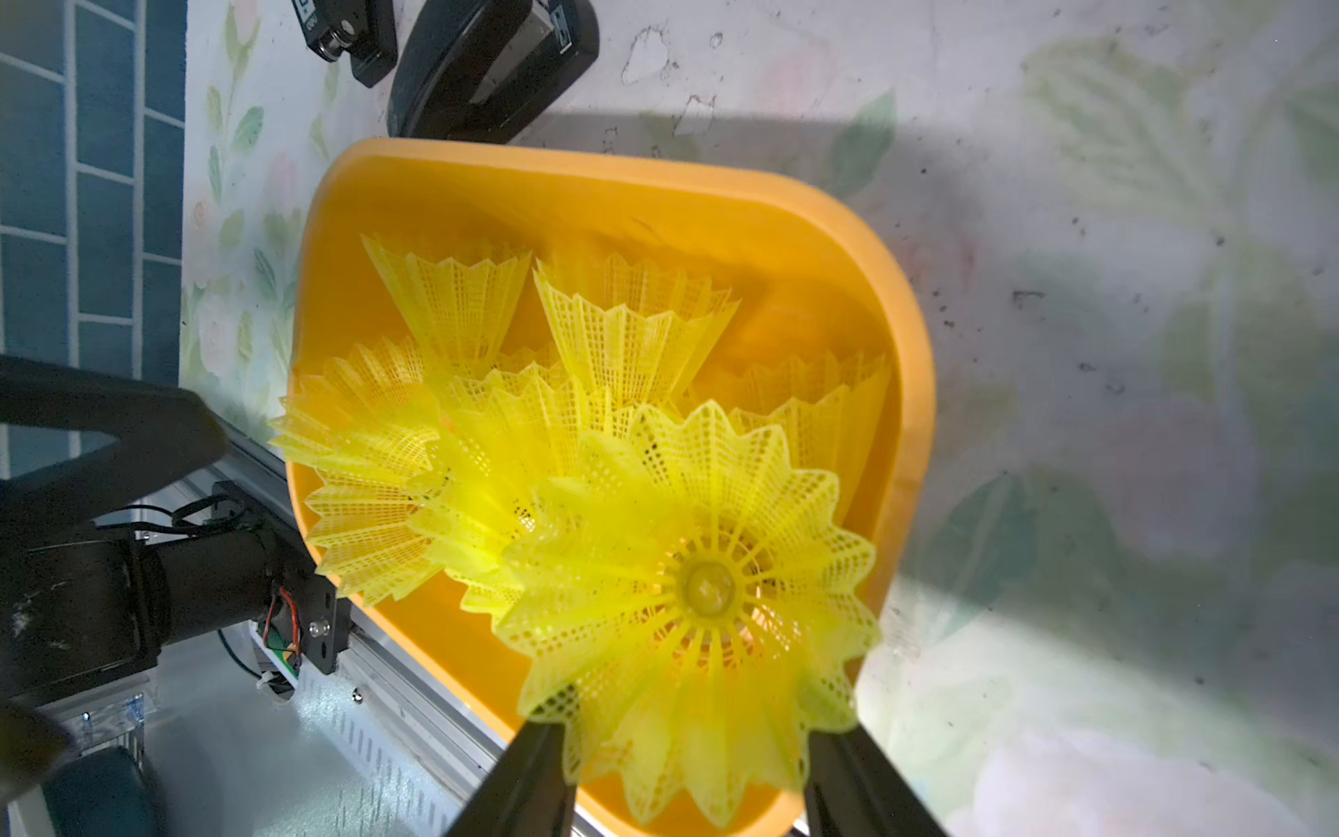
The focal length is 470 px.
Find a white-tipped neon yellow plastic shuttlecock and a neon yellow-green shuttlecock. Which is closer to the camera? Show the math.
White-tipped neon yellow plastic shuttlecock: pixel (453, 298), depth: about 19.3 cm
Neon yellow-green shuttlecock: pixel (639, 321), depth: about 14.0 cm
Comparison: 14.0 < 19.3
Closer to the camera: neon yellow-green shuttlecock
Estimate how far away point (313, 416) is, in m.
0.195
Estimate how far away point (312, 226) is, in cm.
18.9
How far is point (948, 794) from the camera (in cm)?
14.9
